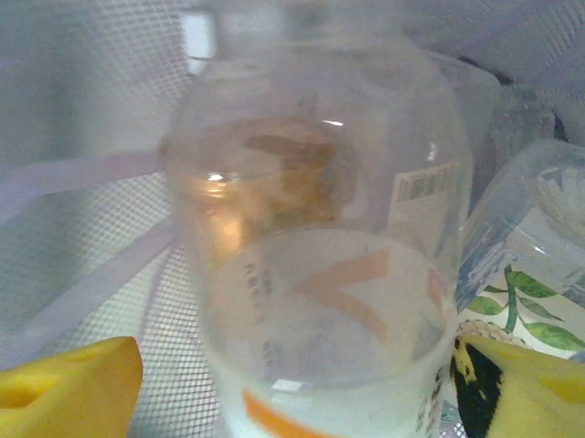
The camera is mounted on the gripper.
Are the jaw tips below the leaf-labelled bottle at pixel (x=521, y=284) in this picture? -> Yes.
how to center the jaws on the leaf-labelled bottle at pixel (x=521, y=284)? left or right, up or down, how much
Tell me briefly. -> Correction is 6.8 cm right and 0.9 cm up.
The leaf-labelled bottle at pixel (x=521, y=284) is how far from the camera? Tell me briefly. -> 10.6 cm.
